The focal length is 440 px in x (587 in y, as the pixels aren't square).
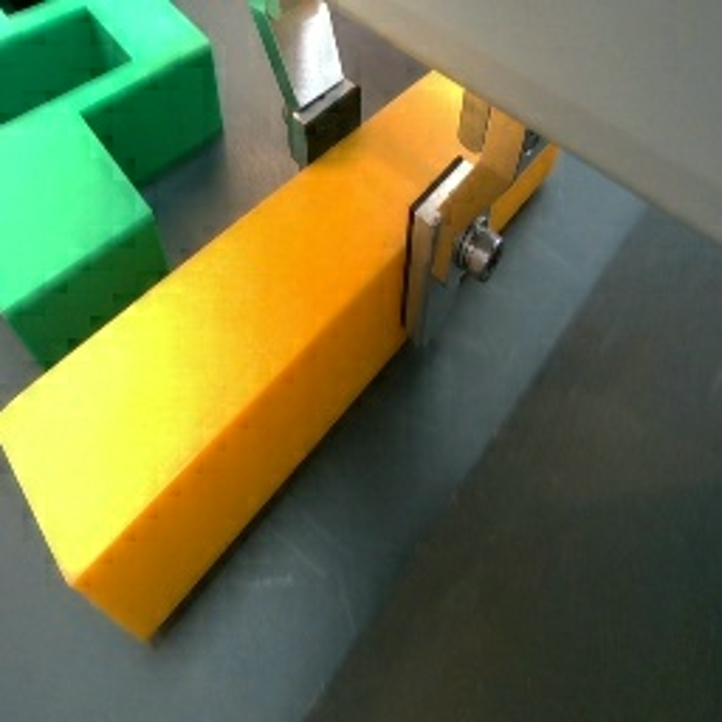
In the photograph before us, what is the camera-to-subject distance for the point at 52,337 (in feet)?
0.422

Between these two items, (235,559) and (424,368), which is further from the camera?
(424,368)

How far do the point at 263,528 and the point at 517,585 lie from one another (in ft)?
0.226

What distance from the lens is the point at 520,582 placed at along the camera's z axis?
0.305ft

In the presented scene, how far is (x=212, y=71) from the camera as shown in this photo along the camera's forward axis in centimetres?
18.1

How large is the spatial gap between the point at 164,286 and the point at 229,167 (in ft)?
0.311

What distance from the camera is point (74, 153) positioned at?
14.3cm

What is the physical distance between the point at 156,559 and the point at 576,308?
0.154 metres

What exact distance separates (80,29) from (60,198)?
0.291 ft

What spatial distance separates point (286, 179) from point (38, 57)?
0.107 meters

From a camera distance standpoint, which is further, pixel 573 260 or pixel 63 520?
pixel 573 260

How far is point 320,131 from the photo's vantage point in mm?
131

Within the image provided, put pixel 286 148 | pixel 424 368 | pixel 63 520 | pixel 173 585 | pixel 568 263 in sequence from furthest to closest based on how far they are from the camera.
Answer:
pixel 286 148 > pixel 568 263 > pixel 424 368 > pixel 173 585 > pixel 63 520

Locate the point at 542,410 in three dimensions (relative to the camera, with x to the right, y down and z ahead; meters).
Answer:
(0.055, 0.011, 0.128)

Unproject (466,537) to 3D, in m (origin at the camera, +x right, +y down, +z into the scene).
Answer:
(0.029, 0.033, 0.110)

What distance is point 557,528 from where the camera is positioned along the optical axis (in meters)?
0.097

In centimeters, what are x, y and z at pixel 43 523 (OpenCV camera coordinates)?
(-5.8, 2.3, 8.2)

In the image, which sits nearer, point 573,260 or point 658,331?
point 658,331

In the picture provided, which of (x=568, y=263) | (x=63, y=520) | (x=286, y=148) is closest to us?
(x=63, y=520)

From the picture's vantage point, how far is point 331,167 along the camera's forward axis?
12.8 centimetres

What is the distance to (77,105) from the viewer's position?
15.3 cm

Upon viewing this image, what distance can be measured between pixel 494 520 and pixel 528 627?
25mm

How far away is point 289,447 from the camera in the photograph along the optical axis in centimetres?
11.5
